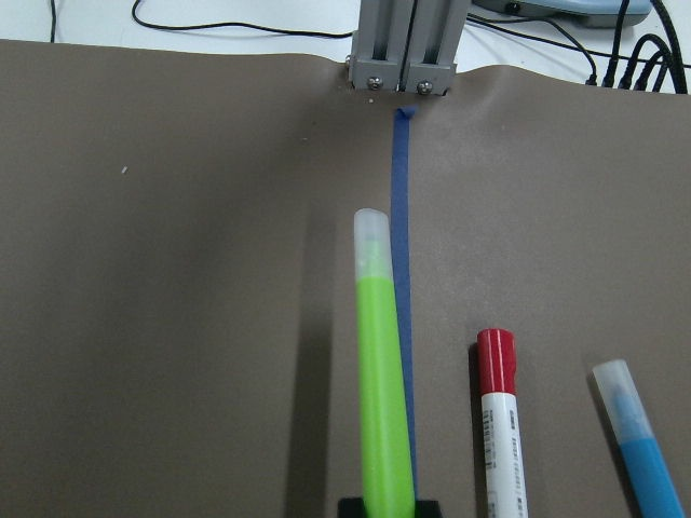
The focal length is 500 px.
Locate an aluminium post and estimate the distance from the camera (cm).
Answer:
(404,43), 30.2 cm

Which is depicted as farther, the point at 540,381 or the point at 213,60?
the point at 213,60

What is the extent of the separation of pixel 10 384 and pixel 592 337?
0.909 feet

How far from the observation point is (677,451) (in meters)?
0.22

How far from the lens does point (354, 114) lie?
0.32 m

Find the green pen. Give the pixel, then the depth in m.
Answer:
(384, 378), 0.164 m

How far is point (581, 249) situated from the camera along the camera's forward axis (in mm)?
280

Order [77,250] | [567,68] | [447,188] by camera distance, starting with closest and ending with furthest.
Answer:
1. [77,250]
2. [447,188]
3. [567,68]

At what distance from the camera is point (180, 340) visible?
238mm

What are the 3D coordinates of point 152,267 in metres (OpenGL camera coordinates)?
(-0.100, -0.005, -0.258)

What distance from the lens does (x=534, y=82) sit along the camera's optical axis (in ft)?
1.15

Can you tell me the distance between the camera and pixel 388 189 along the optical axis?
0.29 metres

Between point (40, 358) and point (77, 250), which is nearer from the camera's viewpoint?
point (40, 358)

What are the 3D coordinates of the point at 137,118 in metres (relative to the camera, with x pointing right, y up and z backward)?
(-0.131, 0.088, -0.313)

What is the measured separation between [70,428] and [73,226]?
11.0 cm

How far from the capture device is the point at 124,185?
0.28 meters

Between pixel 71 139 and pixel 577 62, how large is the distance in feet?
1.65

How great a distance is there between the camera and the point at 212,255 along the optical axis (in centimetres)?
26.4

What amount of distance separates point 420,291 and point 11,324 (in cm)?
20.1
